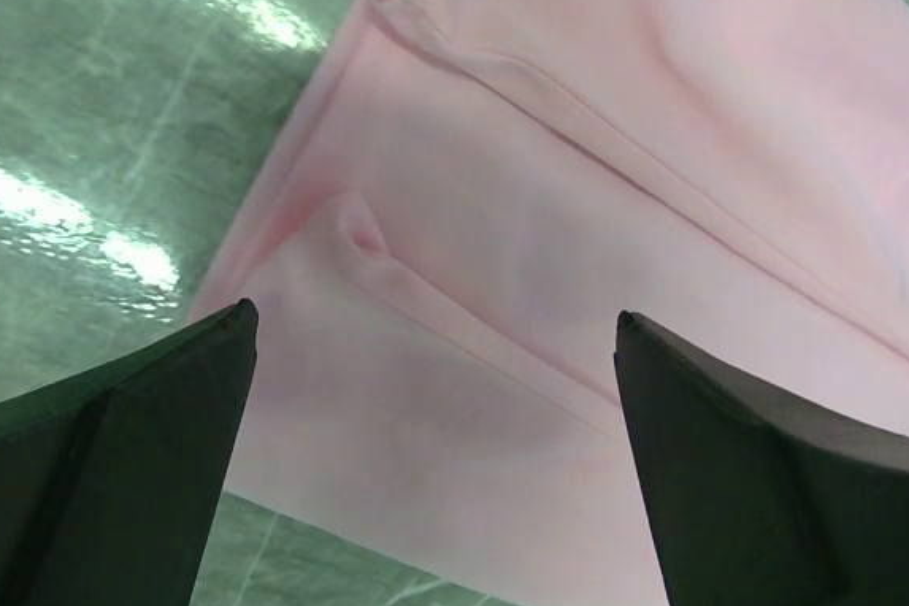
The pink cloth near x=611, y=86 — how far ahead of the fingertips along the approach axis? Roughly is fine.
roughly 9 cm
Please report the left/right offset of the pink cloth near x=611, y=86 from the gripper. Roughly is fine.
5 cm to the right
